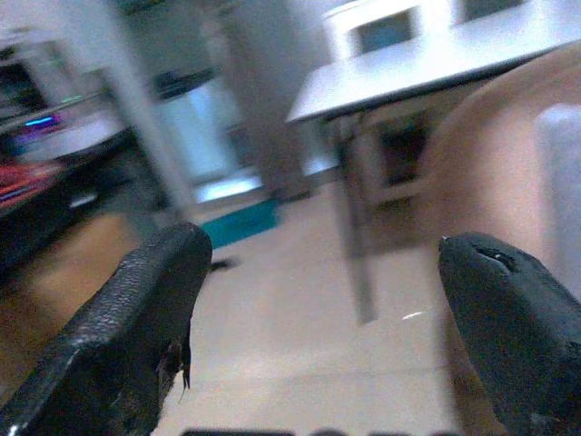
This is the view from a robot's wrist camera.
What distance separates the point at (x=170, y=349) from the camera?
A) 8.9 inches B) 2.9 inches C) 15.5 inches D) 5.1 inches
Answer:
B)
I want to know how far the point at (x=489, y=148) is from the point at (x=524, y=373).
A) 10.3 inches B) 22.5 inches
Answer:
B)
From this vantage point, how far off is the point at (x=524, y=373)?
A) 3.8 inches B) 5.5 inches C) 2.6 inches
Answer:
C)
What's the extra depth of the point at (x=489, y=148) beyond the point at (x=494, y=364)?
A) 58.6 inches B) 33.4 inches C) 19.1 inches D) 10.9 inches
Answer:
C)
